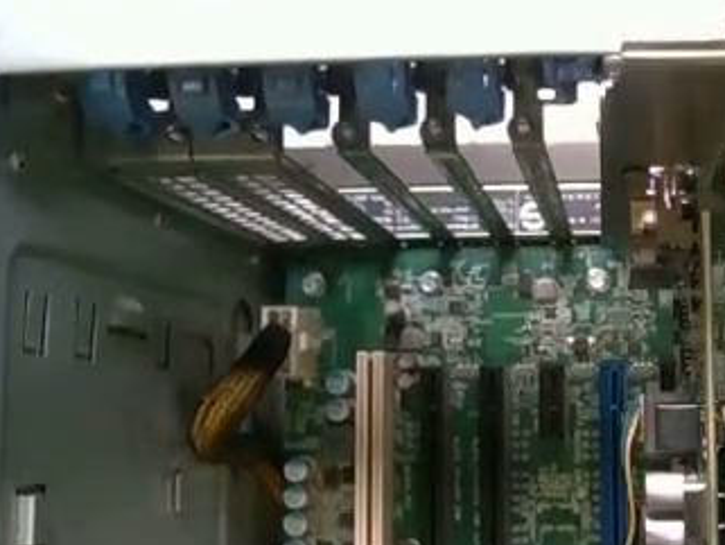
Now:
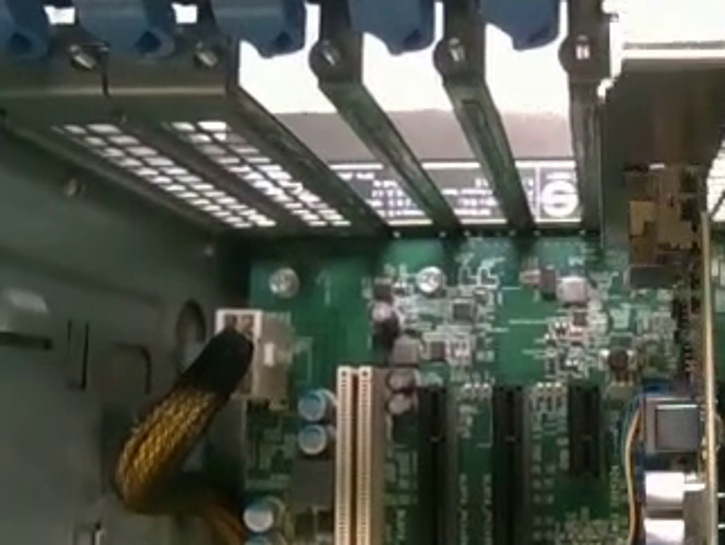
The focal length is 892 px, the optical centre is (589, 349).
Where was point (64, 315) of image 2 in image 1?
[154, 313]
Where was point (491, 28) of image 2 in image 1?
[458, 115]
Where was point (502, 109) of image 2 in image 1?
[472, 162]
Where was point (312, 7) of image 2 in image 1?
[334, 98]
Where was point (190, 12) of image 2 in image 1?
[249, 102]
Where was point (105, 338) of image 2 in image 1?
[180, 329]
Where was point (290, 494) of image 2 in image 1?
[320, 453]
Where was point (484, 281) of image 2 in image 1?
[473, 282]
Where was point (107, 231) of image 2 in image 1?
[181, 249]
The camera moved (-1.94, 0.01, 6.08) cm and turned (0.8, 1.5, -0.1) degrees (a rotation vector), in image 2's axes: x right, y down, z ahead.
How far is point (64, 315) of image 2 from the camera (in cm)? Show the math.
Same point in image 1: (154, 313)
Lens distortion: small
Without the rotation = (154, 313) rotated by (-0.8, -1.5, 0.1) degrees = (125, 324)
Disparity in x = 125 − 64 = 61 px
Pixels from centre = 125 − 589 = -464 px
Depth = (focal length × move right − pixels from centre × move ahead) / disparity = (892 × (-1.94) − (-464) × 6.08) / 61 = (-1730.48 − (-2821.12)) / 61 = 1090.64 / 61 = 17.9 cm
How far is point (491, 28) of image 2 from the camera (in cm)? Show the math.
Same point in image 1: (458, 115)
Lens distortion: small
Without the rotation = (458, 115) rotated by (-0.8, -1.5, 0.1) degrees = (435, 127)
Disparity in y = 127 − 28 = 99 px
Pixels from centre = 127 − 349 = -222 px
Depth = (focal length × move down − pixels from centre × move ahead) / disparity = (892 × 0.01 − (-222) × 6.08) / 99 = (8.92 − (-1349.76)) / 99 = 1358.68 / 99 = 13.7 cm
